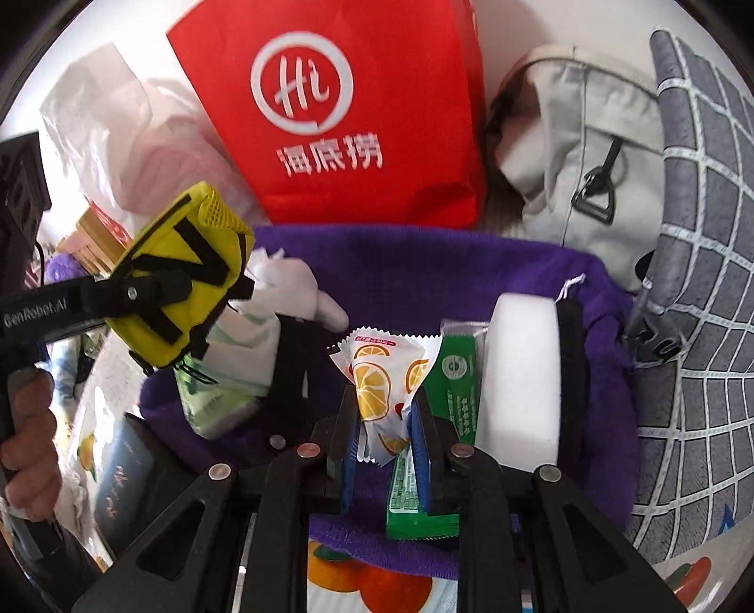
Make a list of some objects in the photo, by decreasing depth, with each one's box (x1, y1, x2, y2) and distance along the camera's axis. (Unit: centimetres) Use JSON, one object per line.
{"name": "purple fabric basket", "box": [140, 226, 639, 579], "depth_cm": 22.4}
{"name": "green packet", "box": [386, 336, 480, 540], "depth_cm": 16.8}
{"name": "green packet", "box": [175, 356, 267, 440], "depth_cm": 16.3}

